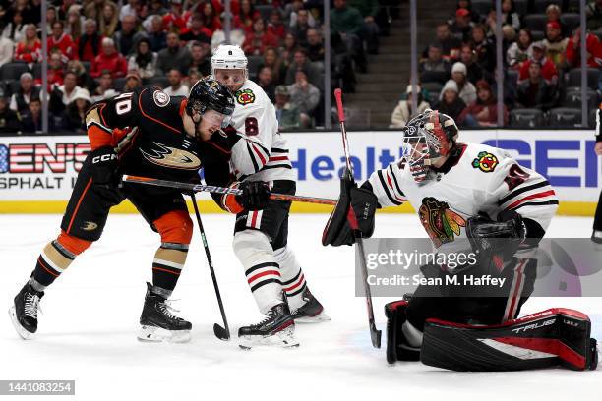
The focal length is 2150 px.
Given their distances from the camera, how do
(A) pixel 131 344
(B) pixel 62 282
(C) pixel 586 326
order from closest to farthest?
(C) pixel 586 326 < (A) pixel 131 344 < (B) pixel 62 282

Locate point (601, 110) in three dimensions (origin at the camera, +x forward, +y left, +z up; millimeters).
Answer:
(13031, -1820, 545)

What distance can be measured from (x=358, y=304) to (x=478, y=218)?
294cm

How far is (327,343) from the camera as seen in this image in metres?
8.28

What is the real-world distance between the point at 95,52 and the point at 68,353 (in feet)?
39.6

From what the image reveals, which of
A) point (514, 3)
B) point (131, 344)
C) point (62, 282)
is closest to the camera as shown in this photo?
point (131, 344)

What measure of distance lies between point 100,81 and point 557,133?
178 inches

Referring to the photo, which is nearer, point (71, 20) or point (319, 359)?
point (319, 359)

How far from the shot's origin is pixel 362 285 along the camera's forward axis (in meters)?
10.3

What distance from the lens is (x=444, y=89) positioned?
18.0 m

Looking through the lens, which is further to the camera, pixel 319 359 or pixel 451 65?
pixel 451 65

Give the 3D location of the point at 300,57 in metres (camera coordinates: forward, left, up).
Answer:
(18.34, 0.00, 1.22)

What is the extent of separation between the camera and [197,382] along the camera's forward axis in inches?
276

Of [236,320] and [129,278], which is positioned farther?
[129,278]

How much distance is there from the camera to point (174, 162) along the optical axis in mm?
8336

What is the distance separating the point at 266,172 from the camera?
29.2ft

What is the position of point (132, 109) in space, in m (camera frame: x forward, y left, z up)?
(8.23, 0.65, 0.35)

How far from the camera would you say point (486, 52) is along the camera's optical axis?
1784 cm

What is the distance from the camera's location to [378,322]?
29.2 ft

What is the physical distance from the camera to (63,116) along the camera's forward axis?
18781 mm

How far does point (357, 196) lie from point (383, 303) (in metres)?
2.22

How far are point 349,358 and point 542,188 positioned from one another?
3.38ft

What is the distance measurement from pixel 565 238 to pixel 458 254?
7229 mm
